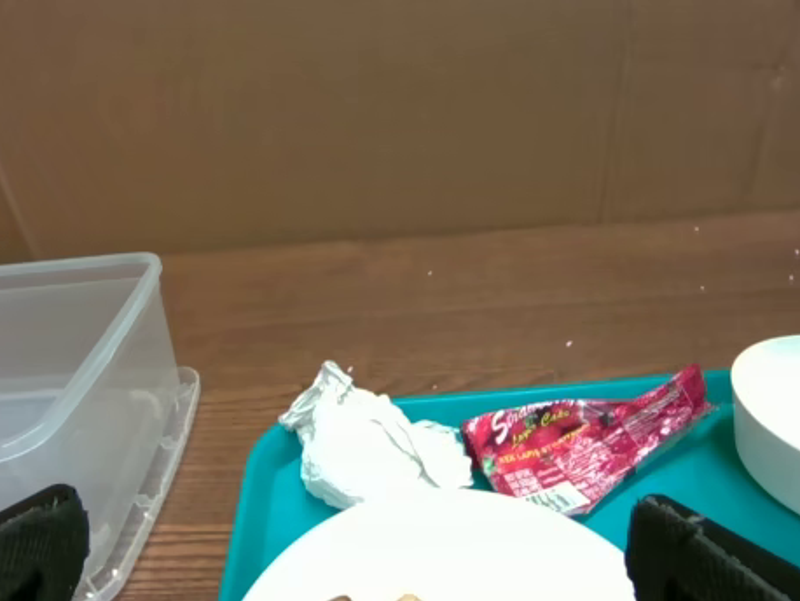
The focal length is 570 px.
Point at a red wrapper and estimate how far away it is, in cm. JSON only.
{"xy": [558, 451], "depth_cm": 30.3}
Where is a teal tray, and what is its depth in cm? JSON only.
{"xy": [697, 472], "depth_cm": 29.9}
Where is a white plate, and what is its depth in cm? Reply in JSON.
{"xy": [468, 549], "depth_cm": 25.6}
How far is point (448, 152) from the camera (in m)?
0.571
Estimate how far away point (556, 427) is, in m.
0.310
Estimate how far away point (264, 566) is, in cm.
27.5
